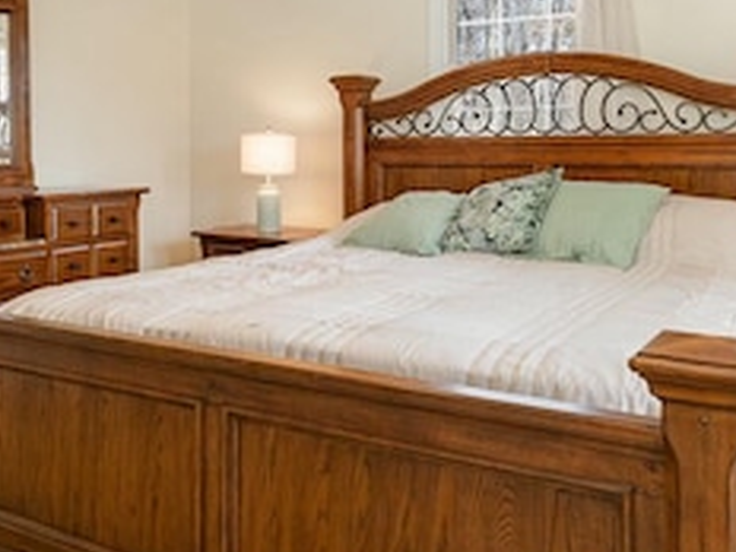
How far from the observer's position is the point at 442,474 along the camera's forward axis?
1.73m

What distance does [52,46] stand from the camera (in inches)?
170

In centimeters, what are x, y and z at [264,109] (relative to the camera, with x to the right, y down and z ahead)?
(-60, -99, 493)

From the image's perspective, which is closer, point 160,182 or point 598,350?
point 598,350

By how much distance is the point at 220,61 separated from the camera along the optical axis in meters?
5.06

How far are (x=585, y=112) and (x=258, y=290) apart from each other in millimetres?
2004

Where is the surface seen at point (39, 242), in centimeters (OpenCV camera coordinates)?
(-145, -17, 383)

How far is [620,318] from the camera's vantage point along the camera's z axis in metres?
2.21

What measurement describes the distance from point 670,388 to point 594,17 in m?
2.80

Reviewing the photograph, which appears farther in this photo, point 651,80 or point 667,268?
point 651,80

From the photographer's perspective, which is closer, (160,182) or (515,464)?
(515,464)

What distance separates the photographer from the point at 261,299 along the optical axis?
8.10 feet

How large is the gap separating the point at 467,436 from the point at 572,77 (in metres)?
2.62

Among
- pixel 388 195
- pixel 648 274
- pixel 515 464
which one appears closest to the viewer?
pixel 515 464

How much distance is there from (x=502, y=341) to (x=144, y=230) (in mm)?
3462

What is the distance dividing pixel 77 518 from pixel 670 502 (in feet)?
4.88

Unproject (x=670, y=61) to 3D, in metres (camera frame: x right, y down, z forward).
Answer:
(1.35, -0.96, 3.73)

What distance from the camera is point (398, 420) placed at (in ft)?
5.79

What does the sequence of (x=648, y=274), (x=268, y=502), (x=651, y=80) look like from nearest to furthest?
(x=268, y=502)
(x=648, y=274)
(x=651, y=80)

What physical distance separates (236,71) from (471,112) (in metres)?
1.60

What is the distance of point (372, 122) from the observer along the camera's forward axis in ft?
14.3

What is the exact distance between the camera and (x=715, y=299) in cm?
252

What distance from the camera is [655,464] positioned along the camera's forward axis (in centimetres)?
150
